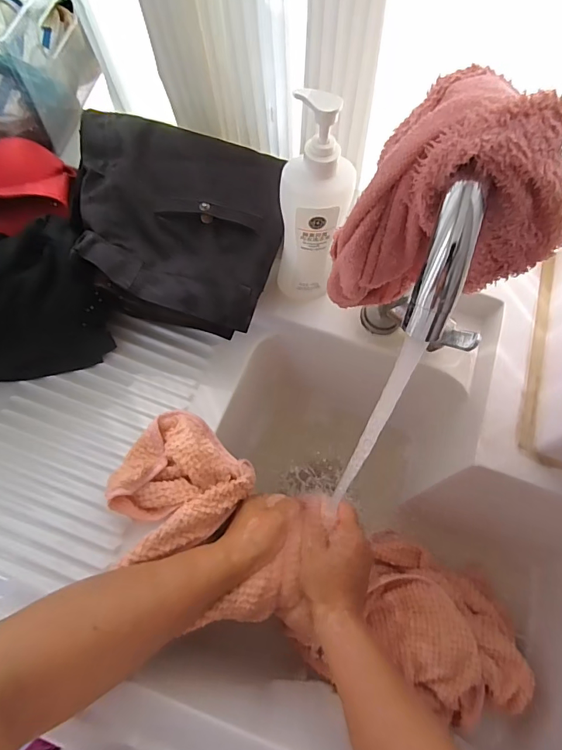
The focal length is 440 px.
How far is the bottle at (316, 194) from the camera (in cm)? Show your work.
Edges: (332, 93), (301, 300)
Actual span ≈ 20.6 cm
Apparent span = √((332 − 301)² + (300 − 93)²) = 209 px
Depth = focal length × actual span ÷ apparent span = 440 × 20.6 ÷ 209 = 43.4 cm
